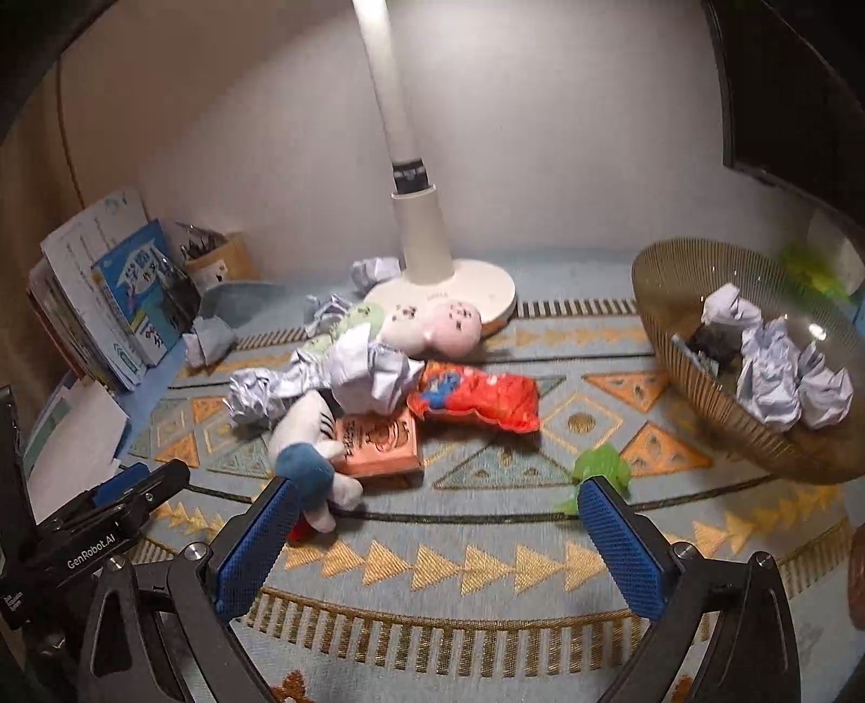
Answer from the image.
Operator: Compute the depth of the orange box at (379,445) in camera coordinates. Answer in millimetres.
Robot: 202 mm
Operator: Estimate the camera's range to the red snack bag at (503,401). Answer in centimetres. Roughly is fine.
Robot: 21 cm
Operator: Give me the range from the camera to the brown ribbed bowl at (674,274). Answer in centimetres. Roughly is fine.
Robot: 24 cm
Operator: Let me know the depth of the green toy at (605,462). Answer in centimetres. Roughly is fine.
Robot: 16 cm
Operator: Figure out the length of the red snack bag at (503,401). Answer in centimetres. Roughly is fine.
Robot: 8 cm
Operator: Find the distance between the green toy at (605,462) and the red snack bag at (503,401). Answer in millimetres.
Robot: 75 mm
